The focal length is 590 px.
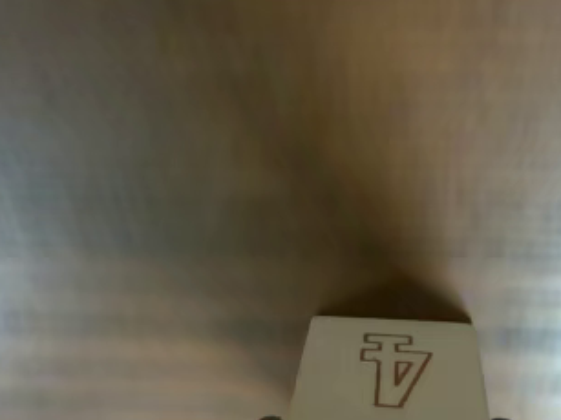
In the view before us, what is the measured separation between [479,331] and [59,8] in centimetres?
8.7

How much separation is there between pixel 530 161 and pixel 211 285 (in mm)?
60

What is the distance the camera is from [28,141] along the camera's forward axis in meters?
0.106

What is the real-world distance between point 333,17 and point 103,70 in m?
0.037

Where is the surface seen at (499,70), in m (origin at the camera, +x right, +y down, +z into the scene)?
(0.032, -0.021, 0.085)

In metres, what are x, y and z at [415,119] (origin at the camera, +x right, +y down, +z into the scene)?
(0.021, -0.014, 0.091)

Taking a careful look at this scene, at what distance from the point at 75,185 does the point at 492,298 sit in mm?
75

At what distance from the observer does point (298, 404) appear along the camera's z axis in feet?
0.285

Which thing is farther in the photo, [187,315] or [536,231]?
[187,315]

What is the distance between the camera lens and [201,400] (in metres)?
0.125

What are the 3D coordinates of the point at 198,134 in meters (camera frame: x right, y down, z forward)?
(-0.013, -0.012, 0.099)

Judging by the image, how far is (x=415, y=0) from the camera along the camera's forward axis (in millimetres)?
83

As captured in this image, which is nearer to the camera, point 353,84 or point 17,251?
point 353,84

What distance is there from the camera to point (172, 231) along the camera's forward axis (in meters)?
0.108

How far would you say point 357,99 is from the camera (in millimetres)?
91

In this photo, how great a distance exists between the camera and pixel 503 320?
4.06 inches

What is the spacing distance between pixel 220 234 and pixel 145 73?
0.029 meters

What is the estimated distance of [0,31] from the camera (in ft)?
0.322

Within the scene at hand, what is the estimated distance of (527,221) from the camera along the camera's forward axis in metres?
0.094
